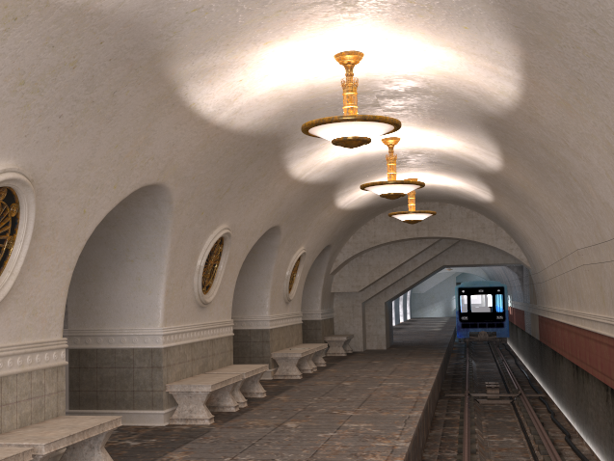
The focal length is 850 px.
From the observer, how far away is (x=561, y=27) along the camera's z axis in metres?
6.08

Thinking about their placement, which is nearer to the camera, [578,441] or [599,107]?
[599,107]

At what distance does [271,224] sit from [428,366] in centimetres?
596

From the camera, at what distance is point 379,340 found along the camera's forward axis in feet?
82.6

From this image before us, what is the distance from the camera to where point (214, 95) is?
8.64 m

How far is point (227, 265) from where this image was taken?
1337 cm

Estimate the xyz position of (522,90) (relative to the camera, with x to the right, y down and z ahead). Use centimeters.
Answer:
(207, -135, 830)

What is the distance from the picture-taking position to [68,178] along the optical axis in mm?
7469

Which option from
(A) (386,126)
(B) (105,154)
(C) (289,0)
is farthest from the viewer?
(A) (386,126)

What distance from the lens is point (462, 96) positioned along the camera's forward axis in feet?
32.3

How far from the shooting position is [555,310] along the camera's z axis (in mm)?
17969

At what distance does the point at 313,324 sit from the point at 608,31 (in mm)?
17494

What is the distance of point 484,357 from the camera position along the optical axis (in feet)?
121

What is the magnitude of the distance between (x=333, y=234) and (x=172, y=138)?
39.7 feet

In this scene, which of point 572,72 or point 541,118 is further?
point 541,118

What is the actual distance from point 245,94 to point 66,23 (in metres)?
3.40

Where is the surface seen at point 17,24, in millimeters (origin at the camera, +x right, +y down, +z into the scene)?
(-1879, -1337, 5484)

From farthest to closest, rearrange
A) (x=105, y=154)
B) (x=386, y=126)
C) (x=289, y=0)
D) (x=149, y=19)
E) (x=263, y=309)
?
(x=263, y=309)
(x=386, y=126)
(x=105, y=154)
(x=289, y=0)
(x=149, y=19)

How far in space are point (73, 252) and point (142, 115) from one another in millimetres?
1477

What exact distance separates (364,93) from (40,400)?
5.22 metres

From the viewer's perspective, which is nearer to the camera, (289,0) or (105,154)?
(289,0)

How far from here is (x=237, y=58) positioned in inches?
316

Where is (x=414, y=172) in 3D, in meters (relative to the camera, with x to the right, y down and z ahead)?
(2.15, -1.16, 17.16)
